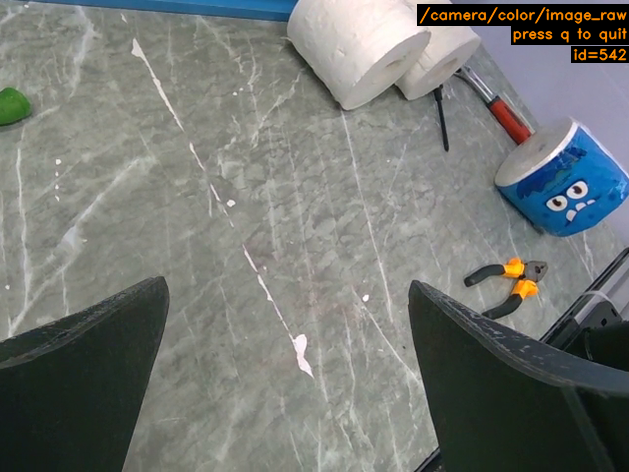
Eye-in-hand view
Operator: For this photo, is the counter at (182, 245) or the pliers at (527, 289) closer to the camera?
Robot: counter
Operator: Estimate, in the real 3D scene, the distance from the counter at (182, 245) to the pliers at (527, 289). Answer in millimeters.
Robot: 374
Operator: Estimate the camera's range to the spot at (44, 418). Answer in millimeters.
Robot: 77
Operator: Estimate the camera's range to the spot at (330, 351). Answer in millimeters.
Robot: 337
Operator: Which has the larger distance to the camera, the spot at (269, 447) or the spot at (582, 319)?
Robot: spot at (582, 319)
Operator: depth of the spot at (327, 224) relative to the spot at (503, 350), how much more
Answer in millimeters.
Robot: 306
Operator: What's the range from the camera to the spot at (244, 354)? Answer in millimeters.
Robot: 302
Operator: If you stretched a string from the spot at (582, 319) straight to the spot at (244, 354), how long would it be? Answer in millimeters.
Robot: 436
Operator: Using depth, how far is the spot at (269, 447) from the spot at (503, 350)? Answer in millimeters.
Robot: 240
